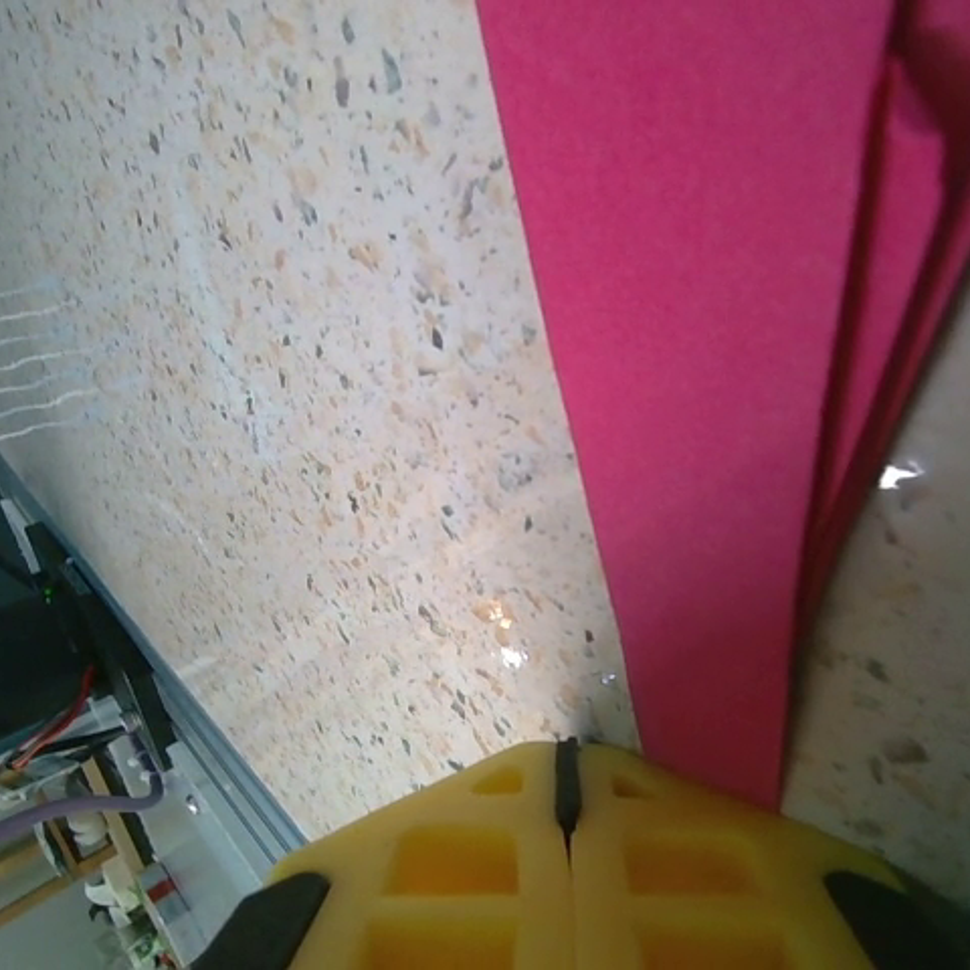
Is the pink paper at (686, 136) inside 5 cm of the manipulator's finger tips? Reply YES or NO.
NO
